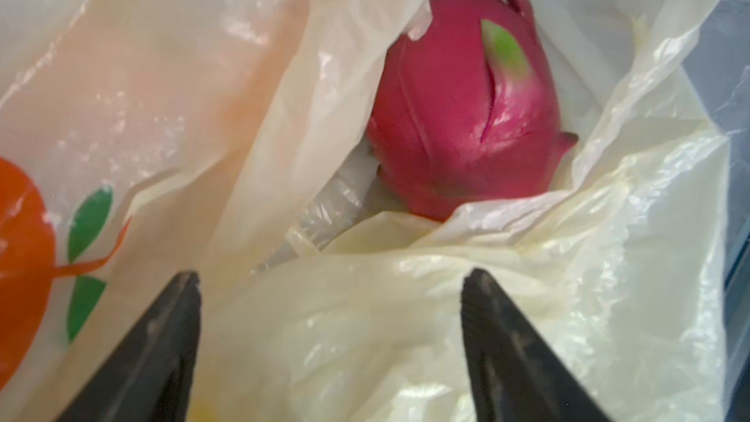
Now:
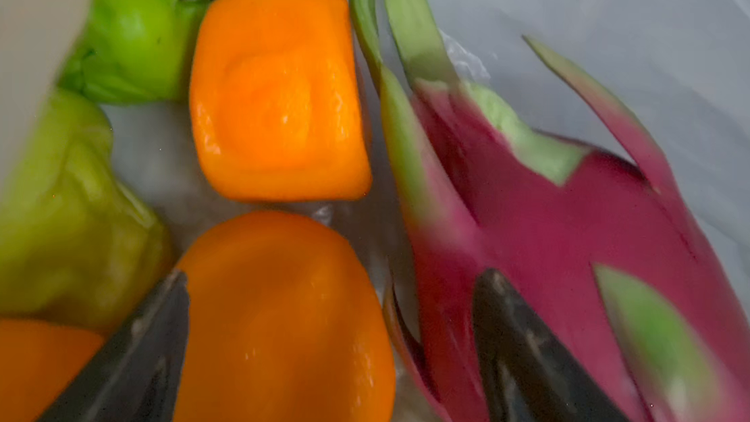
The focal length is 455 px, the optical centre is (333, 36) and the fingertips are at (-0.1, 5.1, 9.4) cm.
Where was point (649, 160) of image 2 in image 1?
[521, 1]
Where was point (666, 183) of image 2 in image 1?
[528, 12]
